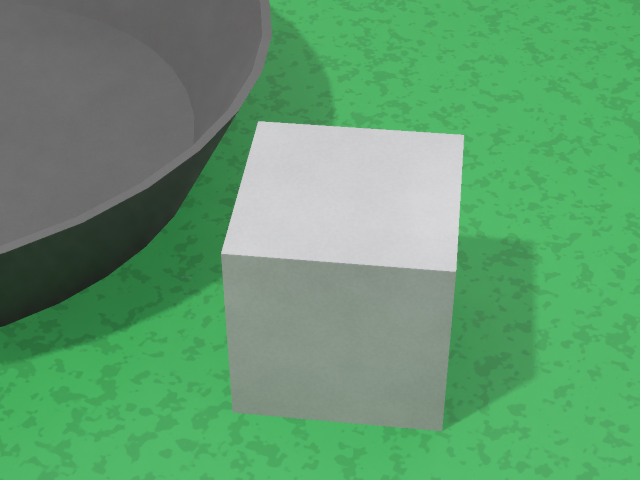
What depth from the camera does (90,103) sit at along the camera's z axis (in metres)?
0.429

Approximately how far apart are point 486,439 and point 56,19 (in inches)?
9.85

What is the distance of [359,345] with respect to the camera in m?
0.304

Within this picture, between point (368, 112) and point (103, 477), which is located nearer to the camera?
point (103, 477)

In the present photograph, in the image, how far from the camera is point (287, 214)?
0.988 feet

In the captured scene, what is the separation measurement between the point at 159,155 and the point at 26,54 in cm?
8.3

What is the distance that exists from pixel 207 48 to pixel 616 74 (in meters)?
0.147

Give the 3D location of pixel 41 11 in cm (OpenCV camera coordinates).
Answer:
(-10.7, -8.8, 47.8)

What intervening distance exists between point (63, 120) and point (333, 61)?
10.2 centimetres

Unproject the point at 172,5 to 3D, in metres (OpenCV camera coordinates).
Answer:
(-0.053, -0.085, 0.449)

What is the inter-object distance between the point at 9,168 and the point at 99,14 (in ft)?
0.315

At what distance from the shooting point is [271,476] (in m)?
0.309

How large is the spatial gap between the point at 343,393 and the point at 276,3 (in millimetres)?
220

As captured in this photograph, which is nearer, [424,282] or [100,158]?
[424,282]

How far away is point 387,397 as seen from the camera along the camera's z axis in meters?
0.314

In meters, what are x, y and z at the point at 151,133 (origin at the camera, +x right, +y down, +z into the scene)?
(-0.056, -0.036, 0.415)

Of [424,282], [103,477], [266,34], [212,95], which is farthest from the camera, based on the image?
[212,95]

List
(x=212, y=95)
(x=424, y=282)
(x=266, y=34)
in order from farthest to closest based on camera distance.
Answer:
(x=212, y=95)
(x=266, y=34)
(x=424, y=282)

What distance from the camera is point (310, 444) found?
12.47 inches

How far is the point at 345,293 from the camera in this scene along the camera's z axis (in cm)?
29.3

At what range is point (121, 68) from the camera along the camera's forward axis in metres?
0.446

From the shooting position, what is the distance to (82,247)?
1.083 feet

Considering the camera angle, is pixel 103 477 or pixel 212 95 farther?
pixel 212 95
